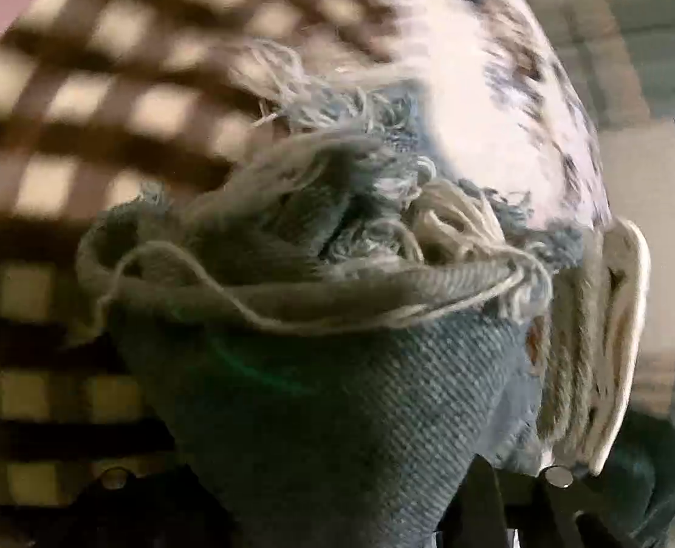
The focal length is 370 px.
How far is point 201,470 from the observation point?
6.3 centimetres

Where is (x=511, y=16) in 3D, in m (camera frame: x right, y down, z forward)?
(0.315, -0.466, 0.498)

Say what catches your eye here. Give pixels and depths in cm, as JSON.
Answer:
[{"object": "brown-and-cream checked blanket", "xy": [45, 162], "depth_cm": 8.9}]

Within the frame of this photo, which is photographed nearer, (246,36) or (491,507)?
(491,507)

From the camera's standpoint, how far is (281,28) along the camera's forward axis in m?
0.154

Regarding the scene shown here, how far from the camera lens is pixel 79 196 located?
0.098m

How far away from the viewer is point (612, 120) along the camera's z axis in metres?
1.394

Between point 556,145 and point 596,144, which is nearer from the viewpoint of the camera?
point 556,145

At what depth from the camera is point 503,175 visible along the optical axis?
337 millimetres

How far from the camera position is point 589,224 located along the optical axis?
2.556 ft

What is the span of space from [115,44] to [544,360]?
0.494 m

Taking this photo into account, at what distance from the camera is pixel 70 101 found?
0.093 m

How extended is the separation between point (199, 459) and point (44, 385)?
0.230ft

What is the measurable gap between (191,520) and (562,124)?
0.875 m

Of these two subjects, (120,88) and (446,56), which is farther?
(446,56)

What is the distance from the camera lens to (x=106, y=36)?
0.098 meters

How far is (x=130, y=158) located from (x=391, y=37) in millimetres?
195

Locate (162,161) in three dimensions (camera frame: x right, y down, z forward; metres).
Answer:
(-0.063, -0.041, 0.119)
